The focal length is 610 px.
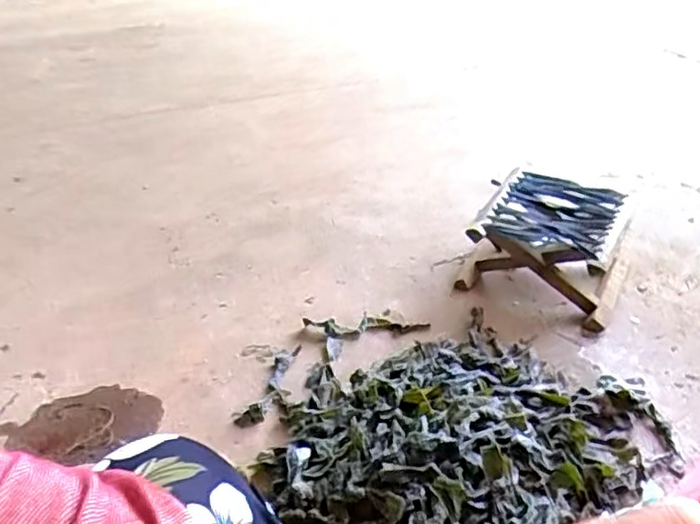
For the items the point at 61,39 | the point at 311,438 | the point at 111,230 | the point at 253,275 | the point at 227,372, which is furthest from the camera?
the point at 61,39

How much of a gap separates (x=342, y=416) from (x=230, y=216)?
0.61m

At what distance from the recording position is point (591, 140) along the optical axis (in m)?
1.60

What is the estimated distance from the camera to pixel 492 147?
1655 millimetres

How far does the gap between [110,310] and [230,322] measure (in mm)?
226

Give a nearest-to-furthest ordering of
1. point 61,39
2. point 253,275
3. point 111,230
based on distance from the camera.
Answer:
point 253,275, point 111,230, point 61,39

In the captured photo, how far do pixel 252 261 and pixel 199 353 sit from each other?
258 mm

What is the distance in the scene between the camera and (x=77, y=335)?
1011mm

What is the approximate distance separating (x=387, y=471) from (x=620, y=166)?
114.3 centimetres

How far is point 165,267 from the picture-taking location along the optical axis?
3.776 feet

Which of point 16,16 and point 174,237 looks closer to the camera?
point 174,237

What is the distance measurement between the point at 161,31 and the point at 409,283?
5.306 ft

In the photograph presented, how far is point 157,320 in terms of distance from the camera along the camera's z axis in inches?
41.00

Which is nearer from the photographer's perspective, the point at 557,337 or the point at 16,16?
the point at 557,337

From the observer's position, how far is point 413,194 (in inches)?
52.78

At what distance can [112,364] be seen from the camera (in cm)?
93.0

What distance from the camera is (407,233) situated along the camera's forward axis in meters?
1.21

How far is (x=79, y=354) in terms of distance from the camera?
3.190 ft

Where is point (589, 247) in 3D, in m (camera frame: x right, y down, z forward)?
(0.380, -0.022, 0.969)

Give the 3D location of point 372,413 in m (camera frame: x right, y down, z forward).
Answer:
(0.029, 0.197, 0.797)

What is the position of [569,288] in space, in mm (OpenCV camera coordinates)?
(379, 45, 1055)

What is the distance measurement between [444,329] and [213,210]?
1.878ft

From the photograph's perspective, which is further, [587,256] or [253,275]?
[253,275]
